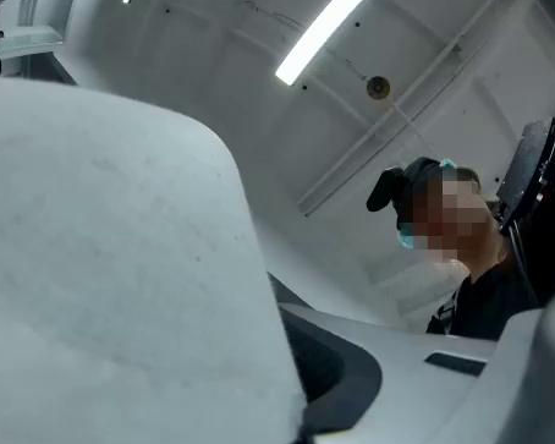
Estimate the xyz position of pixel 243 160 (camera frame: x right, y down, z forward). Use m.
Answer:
(-0.449, -0.825, 2.371)

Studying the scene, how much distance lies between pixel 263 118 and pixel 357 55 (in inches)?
53.72

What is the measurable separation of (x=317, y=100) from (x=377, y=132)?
78.1cm

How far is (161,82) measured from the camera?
2.336m

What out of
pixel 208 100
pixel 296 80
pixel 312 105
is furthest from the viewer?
pixel 208 100

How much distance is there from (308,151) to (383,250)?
168.5 centimetres

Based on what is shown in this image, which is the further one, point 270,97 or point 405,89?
point 270,97

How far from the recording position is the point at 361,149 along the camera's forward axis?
1.944 metres

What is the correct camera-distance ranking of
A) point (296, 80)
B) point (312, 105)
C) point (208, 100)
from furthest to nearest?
point (208, 100) → point (312, 105) → point (296, 80)

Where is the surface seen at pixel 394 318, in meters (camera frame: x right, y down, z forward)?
(1.797, 1.491, 2.434)

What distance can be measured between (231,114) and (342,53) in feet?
5.386

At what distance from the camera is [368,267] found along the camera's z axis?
2.607 m

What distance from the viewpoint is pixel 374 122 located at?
1.786 m

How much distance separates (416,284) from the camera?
91.07 inches

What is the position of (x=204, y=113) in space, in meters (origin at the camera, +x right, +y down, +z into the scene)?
(-1.101, -1.666, 2.425)

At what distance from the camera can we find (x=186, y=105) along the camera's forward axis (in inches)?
91.55

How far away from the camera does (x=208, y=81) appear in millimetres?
2193

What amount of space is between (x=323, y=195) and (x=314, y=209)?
22.5cm

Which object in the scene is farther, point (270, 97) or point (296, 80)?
point (270, 97)

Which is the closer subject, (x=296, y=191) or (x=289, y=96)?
(x=289, y=96)

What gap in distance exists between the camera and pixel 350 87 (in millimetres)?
1701

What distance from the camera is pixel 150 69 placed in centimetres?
228.1

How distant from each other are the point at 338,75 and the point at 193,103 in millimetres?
2171
